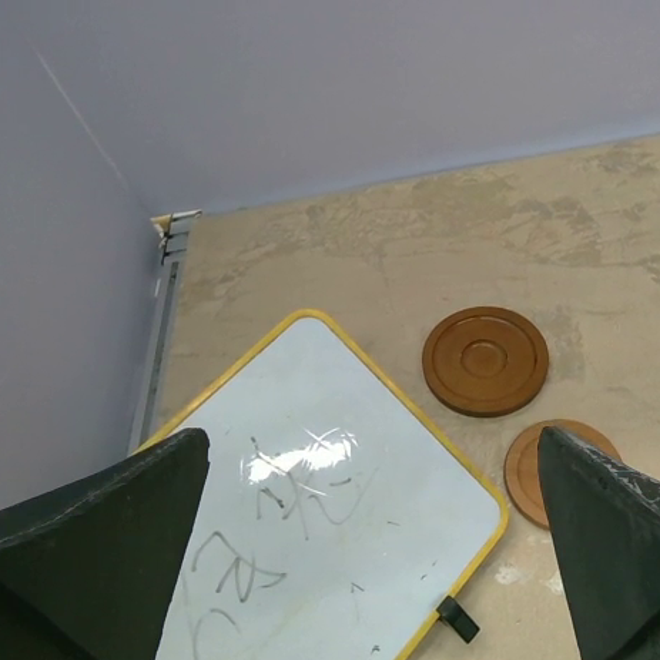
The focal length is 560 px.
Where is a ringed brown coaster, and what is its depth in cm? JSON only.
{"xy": [485, 359], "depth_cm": 48.9}
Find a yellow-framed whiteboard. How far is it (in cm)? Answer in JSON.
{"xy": [310, 528], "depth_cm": 35.0}
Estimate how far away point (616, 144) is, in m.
0.633
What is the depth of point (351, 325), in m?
0.541
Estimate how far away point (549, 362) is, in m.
0.486
